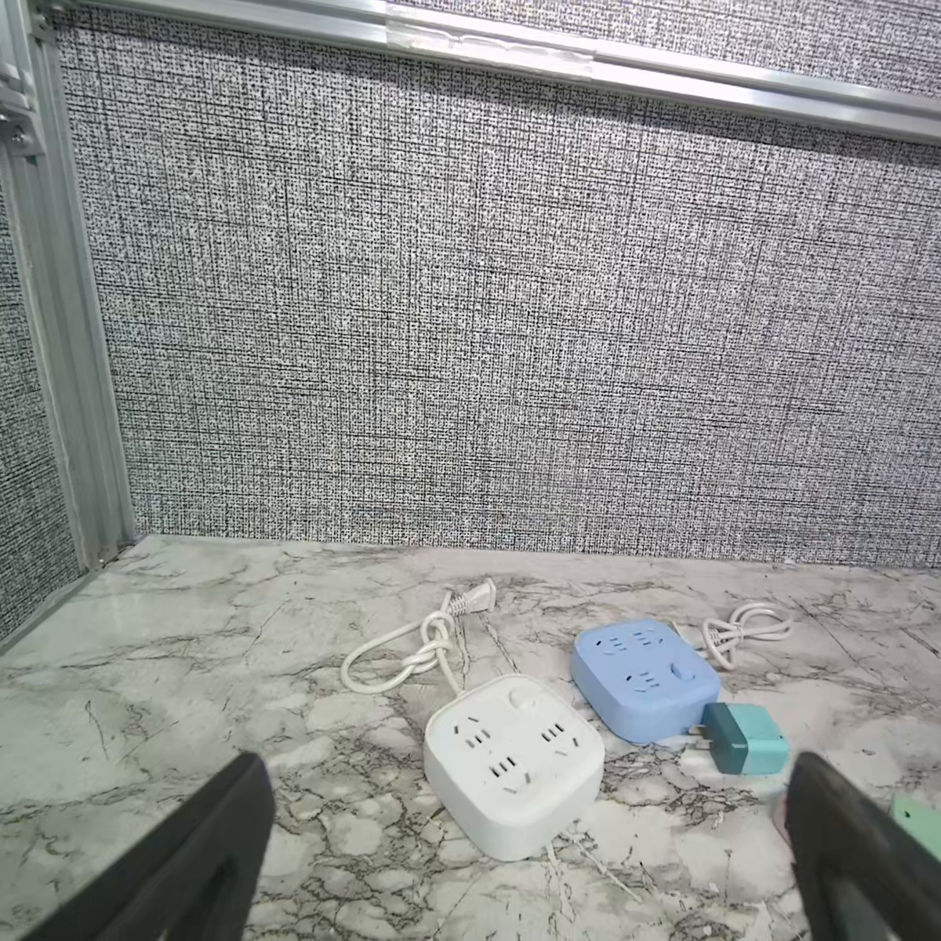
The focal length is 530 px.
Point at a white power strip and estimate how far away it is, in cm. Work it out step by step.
Position in the image: (514, 756)
Edge pixels: (456, 698), (568, 823)
Size in pixels = sqrt((568 - 456)**2 + (823 - 698)**2) = 168 px
Real size ~ 10.0 cm
Depth = focal length * real size / size in pixels = 530 * 10.0 / 168 = 31.5 cm
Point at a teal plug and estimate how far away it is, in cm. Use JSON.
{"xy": [749, 746], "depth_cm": 35.9}
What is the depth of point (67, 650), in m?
0.409
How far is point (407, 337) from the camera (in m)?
0.584
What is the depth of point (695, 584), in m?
0.599
